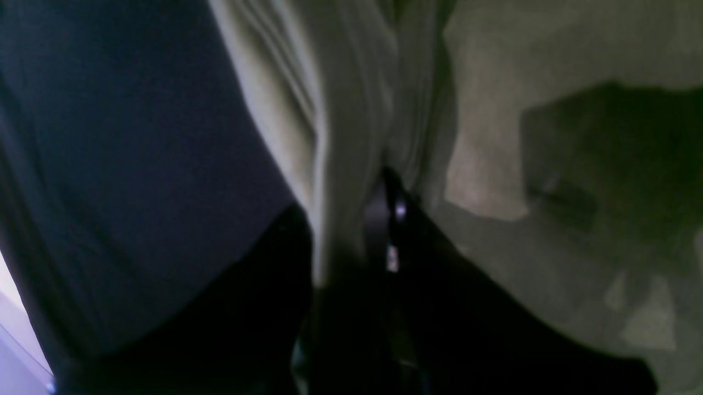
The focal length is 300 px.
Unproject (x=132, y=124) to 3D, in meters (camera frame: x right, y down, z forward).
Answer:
(-0.125, -0.042, 0.165)

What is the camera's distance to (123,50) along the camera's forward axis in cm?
14.9

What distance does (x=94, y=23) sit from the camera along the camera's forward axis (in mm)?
149

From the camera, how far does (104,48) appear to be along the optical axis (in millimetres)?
153

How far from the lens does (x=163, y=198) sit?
17.6 centimetres

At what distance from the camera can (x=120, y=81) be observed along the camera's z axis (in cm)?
15.7

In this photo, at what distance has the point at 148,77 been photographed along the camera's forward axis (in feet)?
0.493

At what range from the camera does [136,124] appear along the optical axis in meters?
0.164

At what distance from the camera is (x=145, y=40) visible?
143mm

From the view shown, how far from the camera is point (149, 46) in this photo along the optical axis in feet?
0.472
